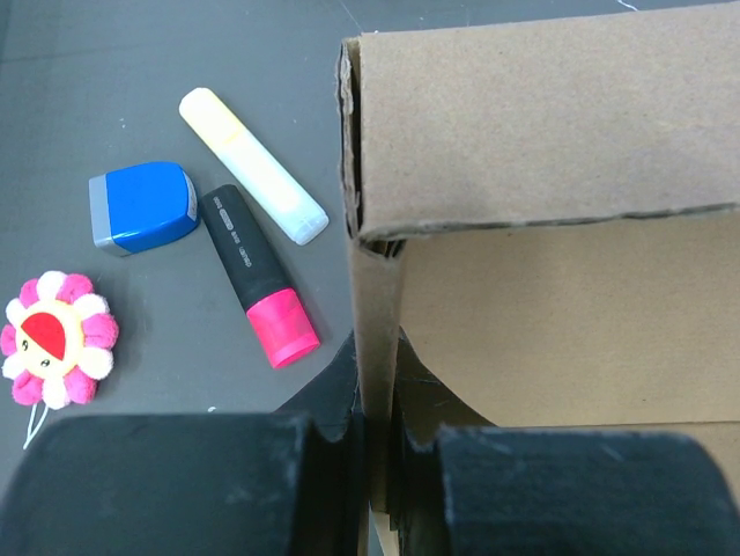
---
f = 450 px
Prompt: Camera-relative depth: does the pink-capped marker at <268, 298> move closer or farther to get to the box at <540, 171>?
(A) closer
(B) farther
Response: (A)

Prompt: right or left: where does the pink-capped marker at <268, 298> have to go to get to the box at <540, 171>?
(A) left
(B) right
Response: (B)

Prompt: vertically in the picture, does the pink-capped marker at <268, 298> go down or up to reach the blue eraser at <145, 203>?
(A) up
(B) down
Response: (A)

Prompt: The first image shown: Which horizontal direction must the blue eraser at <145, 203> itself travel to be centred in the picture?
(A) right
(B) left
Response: (A)

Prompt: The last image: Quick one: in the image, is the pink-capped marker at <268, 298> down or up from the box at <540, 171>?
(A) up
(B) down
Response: (B)

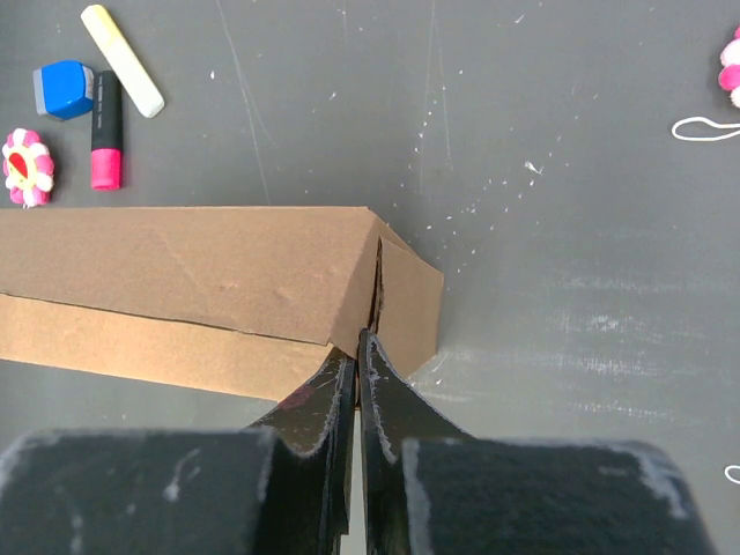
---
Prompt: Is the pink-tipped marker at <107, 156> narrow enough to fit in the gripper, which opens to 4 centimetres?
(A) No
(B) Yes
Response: (B)

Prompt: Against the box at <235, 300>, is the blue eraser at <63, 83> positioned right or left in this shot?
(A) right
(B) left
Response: (B)

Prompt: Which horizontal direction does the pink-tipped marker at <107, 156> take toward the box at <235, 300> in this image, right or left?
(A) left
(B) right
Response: (B)

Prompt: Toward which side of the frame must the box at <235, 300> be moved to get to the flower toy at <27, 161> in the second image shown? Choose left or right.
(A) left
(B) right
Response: (A)

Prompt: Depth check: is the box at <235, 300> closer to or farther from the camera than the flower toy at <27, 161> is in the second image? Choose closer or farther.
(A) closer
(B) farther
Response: (A)

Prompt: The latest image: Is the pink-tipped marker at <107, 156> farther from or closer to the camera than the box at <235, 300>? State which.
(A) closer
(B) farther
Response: (B)

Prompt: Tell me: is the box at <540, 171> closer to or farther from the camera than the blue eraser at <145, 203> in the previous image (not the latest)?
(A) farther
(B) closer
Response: (B)

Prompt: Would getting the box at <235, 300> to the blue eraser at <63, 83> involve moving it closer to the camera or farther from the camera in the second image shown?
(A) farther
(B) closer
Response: (A)

